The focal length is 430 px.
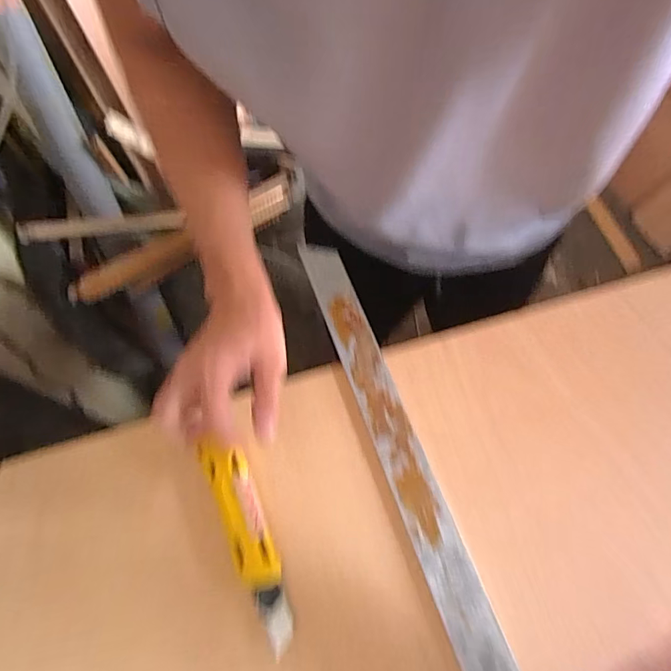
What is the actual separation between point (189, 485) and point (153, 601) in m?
0.088

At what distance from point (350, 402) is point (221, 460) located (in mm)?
121

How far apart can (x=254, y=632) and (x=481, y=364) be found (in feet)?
0.948

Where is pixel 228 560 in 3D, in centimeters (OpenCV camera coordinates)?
(-8.5, 18.0, 33.4)

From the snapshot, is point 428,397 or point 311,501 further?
point 428,397

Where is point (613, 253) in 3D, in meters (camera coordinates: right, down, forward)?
(0.883, -0.256, 1.357)

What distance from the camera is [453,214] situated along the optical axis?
385 mm

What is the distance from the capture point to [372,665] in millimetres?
290

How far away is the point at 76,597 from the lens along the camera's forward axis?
32.9cm

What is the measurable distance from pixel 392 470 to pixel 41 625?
29.1cm

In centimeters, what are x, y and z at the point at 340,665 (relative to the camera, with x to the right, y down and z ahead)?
(0.4, 23.6, 29.3)

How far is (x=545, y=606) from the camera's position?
0.942 ft

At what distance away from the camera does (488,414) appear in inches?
14.67

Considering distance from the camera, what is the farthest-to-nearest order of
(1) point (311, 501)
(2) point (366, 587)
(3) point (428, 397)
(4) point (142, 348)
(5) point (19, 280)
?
(4) point (142, 348) → (5) point (19, 280) → (3) point (428, 397) → (1) point (311, 501) → (2) point (366, 587)

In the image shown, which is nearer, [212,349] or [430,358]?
[212,349]

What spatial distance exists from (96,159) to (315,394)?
0.632 metres

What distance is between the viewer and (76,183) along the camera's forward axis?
29.09 inches

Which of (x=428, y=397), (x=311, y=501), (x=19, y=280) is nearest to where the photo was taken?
(x=311, y=501)

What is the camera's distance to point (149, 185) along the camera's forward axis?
2.780ft

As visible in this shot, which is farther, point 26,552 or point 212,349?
point 26,552

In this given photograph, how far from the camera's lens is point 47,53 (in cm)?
67.8

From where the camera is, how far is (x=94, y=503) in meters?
0.365

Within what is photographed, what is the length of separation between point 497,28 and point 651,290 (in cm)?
34.3
